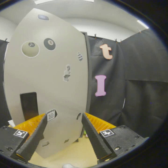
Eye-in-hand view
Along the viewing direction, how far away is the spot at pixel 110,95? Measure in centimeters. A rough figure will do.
108 centimeters
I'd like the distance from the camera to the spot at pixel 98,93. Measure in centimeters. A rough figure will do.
103 centimeters
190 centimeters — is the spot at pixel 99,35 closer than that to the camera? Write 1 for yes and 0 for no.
1
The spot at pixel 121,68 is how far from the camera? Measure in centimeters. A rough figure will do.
110 centimeters
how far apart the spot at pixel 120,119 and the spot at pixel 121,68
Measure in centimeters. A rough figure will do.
96 centimeters
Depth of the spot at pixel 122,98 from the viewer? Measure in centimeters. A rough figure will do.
111 centimeters
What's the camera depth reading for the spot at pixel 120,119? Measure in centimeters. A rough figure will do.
110 centimeters
